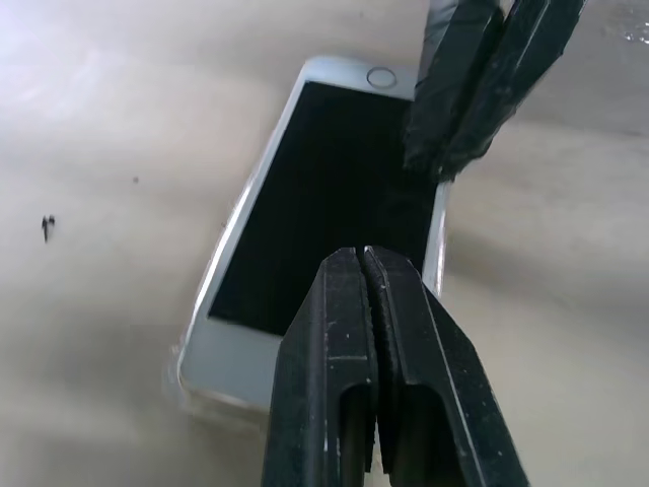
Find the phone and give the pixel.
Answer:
(325, 204)

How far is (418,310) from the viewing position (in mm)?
67

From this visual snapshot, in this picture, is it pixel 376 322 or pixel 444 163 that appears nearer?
pixel 376 322

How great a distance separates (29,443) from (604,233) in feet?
0.513

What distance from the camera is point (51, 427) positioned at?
0.090 metres

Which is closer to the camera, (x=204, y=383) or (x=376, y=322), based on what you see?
(x=376, y=322)

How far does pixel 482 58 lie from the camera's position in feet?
0.307

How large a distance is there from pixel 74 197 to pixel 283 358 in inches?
3.81

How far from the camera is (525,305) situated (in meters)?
0.102

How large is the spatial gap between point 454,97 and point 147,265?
9.2 cm

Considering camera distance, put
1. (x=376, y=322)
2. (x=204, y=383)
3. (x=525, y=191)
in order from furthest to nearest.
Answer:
(x=525, y=191)
(x=204, y=383)
(x=376, y=322)

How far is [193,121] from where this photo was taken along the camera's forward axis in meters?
0.135

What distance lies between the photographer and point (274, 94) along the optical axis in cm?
14.0

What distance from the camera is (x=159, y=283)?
0.352 feet

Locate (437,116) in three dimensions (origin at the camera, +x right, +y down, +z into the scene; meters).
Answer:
(0.029, -0.033, 0.102)

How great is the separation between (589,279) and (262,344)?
88mm

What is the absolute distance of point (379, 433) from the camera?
0.205 feet

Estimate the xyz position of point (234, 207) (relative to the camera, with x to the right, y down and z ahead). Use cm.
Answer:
(-2.6, -1.1, 11.7)
